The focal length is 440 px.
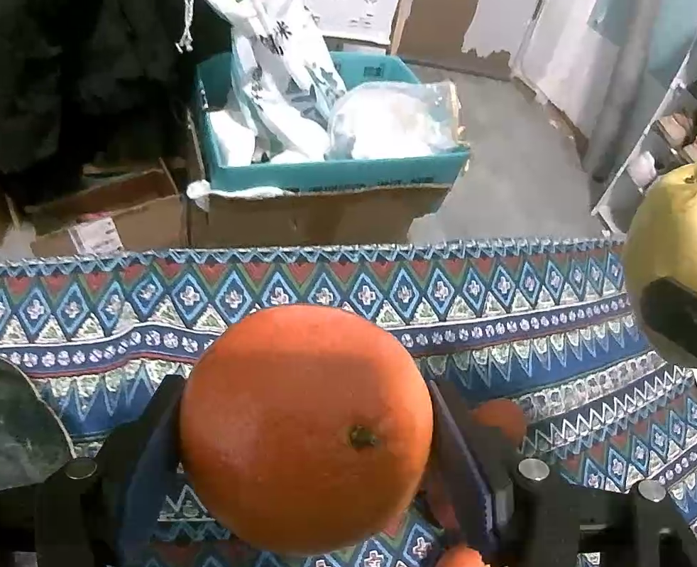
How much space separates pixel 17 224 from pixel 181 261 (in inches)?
27.01

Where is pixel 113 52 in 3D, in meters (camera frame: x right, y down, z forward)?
(-0.308, -0.308, 0.460)

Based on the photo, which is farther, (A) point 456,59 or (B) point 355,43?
(A) point 456,59

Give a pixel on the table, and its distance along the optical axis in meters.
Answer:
[556,351], 0.398 meters

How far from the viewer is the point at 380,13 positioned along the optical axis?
25.71 inches

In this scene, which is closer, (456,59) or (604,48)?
(604,48)

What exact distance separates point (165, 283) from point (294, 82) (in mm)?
323

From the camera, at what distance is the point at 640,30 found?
1047 mm

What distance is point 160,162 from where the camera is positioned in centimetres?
71.4

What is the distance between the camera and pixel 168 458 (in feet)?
0.288

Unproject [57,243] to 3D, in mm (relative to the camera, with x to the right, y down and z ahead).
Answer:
(-461, -61, 580)

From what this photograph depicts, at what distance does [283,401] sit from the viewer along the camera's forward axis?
0.086 metres

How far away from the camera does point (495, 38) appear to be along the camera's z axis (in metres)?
1.586

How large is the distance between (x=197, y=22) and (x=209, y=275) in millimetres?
381

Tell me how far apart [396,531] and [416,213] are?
1.542ft

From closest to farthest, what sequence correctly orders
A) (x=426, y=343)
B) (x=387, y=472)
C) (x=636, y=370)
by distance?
(x=387, y=472)
(x=426, y=343)
(x=636, y=370)

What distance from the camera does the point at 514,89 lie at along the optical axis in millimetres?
1715

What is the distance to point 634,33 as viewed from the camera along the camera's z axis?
107.4 centimetres
